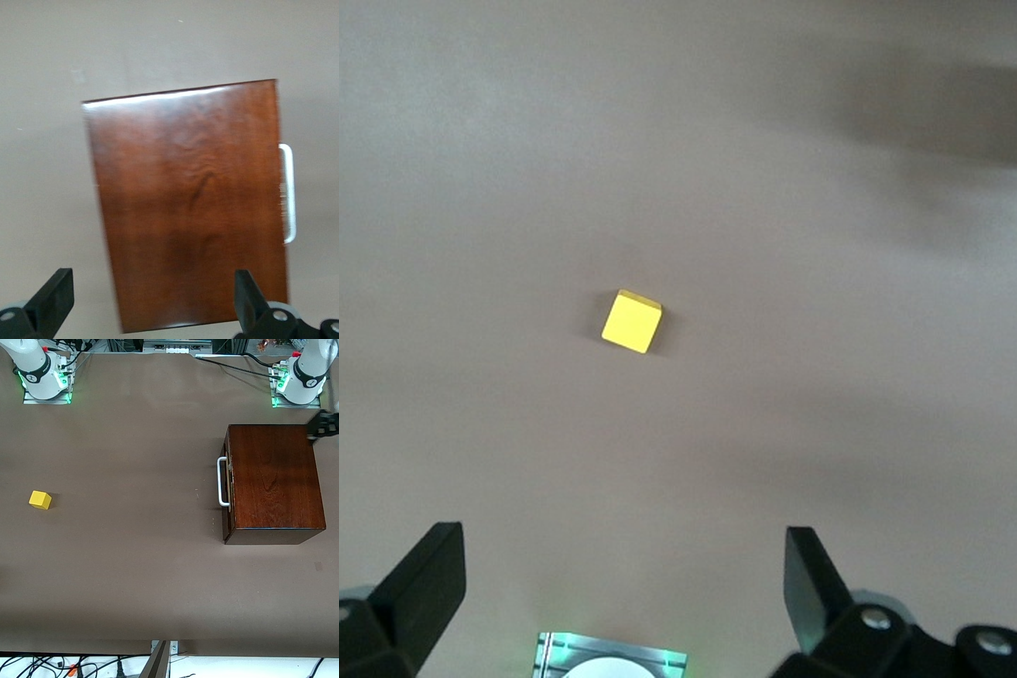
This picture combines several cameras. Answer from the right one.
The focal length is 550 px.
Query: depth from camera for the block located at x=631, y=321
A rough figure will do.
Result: Approximately 0.57 meters
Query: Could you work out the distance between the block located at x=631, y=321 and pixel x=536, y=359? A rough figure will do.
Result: Approximately 0.14 meters
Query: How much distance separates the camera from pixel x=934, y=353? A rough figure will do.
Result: Approximately 0.64 meters
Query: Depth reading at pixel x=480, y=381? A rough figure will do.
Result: Approximately 0.63 meters
